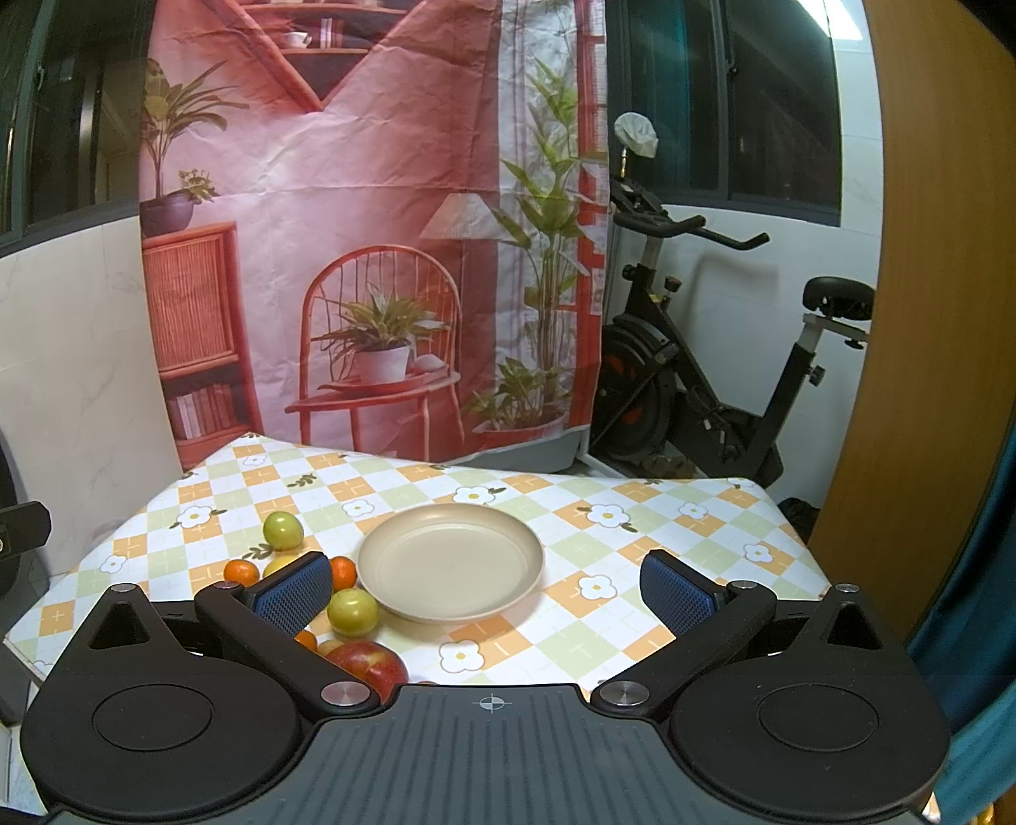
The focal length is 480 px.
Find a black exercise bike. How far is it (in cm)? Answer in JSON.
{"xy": [654, 393], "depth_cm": 143.7}
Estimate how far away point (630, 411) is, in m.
1.539
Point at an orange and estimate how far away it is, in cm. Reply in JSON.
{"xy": [234, 568], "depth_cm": 43.6}
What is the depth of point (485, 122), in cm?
99.5
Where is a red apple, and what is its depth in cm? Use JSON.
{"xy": [372, 662], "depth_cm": 31.6}
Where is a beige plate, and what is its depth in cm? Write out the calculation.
Location: (435, 562)
Endpoints: (357, 563), (543, 563)
Span in pixels = 543 - 357 = 186 px
Real span ~ 19.5 cm
Depth = focal length * real span / span in pixels = 480 * 19.5 / 186 = 50.3 cm
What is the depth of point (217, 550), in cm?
50.5
